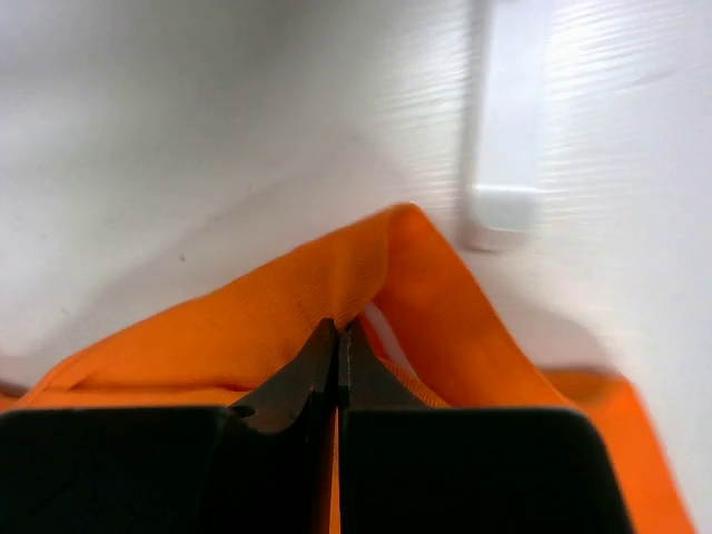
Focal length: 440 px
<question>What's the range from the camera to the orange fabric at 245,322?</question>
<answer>Around 18.8 centimeters</answer>
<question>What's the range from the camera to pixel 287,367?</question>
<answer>Around 9.9 centimeters</answer>
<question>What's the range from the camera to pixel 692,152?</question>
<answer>Around 18.2 centimeters</answer>
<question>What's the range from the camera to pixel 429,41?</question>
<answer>Around 18.2 centimeters</answer>
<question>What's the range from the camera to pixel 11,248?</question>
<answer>Around 23.4 centimeters</answer>
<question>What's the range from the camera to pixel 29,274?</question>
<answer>Around 23.7 centimeters</answer>
